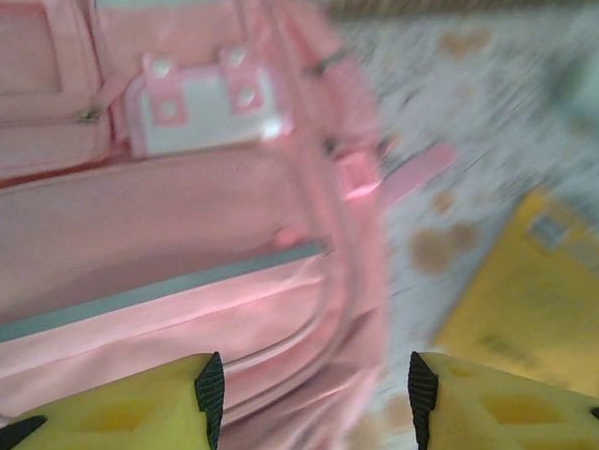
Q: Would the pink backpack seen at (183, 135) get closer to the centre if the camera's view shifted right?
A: No.
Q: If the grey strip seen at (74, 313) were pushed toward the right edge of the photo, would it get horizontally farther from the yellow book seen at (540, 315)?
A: No.
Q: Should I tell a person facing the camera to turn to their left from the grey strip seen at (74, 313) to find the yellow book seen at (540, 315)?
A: Yes.
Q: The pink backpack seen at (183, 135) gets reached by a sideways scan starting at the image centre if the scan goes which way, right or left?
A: Left.
